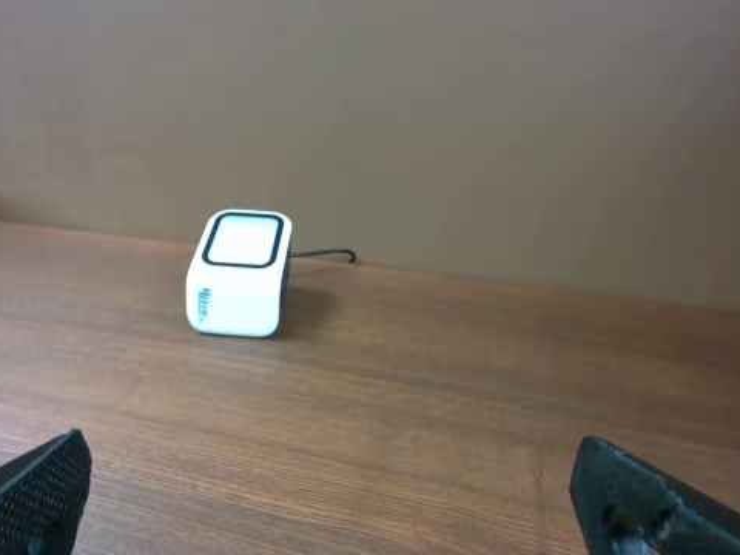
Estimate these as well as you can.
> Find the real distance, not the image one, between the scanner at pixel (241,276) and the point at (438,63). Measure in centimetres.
Approximately 30.8 cm.
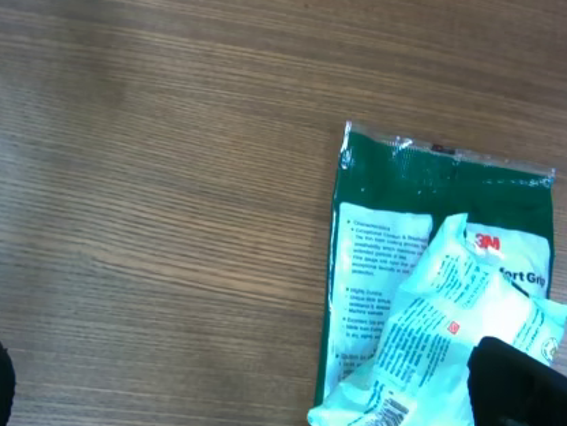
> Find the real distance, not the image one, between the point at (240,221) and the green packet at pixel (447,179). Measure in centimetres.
Approximately 12.1 cm.
